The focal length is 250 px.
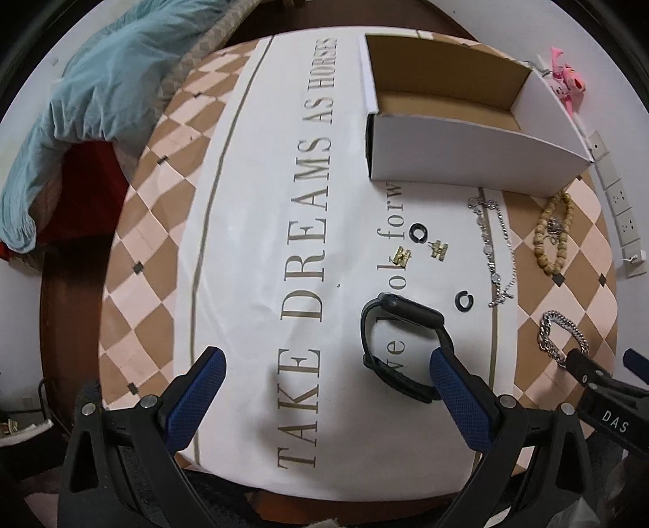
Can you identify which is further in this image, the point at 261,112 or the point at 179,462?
the point at 261,112

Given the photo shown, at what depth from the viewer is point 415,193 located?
6.71 inches

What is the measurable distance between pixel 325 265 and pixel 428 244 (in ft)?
0.242

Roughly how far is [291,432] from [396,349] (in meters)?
0.093

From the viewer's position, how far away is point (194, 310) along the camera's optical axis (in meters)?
0.175

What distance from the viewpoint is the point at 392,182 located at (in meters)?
0.174

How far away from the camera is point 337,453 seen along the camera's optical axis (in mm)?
142

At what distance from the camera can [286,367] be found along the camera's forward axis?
0.520ft

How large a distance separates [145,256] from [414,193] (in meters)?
0.243

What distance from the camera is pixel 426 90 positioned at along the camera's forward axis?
0.599 feet

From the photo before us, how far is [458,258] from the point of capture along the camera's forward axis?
0.157 meters

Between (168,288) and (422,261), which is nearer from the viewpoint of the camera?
(422,261)

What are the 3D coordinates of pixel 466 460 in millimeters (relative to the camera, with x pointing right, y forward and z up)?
(107, 126, -139)

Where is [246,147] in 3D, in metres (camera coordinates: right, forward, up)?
(-0.073, 0.199, 0.119)

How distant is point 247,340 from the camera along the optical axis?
0.165 metres

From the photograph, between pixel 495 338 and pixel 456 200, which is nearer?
pixel 495 338

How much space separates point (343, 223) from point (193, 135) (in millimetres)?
203

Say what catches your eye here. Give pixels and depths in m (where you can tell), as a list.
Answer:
- thin silver chain (497,247)
- open white cardboard box (466,138): 0.115 m
- white printed cloth (263,243): 0.178 m
- black smartwatch (401,349): 0.152 m
- blue garment (80,101)
